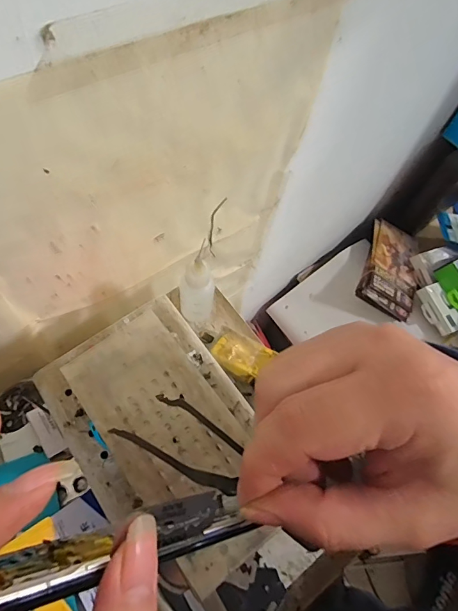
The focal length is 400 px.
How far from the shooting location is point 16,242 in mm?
333

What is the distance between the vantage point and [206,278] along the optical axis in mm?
374

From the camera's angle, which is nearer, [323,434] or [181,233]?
[323,434]

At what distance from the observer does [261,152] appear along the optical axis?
45.9 cm

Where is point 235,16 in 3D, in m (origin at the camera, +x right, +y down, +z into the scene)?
(0.005, -0.223, 0.302)

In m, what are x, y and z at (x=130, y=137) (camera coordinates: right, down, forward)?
(-0.082, -0.141, 0.326)

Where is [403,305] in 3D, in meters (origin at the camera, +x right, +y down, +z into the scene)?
(0.369, -0.003, 0.895)

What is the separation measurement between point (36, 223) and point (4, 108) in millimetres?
108

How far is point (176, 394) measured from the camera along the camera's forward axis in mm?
285

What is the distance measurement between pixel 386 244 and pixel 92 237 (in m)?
0.73

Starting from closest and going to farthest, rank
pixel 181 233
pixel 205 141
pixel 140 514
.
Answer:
pixel 140 514 → pixel 205 141 → pixel 181 233

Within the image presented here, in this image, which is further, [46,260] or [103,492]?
[46,260]

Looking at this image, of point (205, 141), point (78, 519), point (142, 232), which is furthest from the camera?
point (142, 232)

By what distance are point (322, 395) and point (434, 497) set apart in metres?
0.05

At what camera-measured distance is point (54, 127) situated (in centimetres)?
27.2

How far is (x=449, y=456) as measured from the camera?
0.472ft

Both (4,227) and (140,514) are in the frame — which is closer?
(140,514)

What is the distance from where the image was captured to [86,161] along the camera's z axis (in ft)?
1.04

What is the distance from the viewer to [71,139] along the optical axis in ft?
0.95

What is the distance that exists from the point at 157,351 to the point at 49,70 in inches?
7.93

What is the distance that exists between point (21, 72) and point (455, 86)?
2.312ft

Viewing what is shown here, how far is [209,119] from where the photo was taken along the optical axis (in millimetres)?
365

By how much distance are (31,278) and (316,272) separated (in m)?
0.72
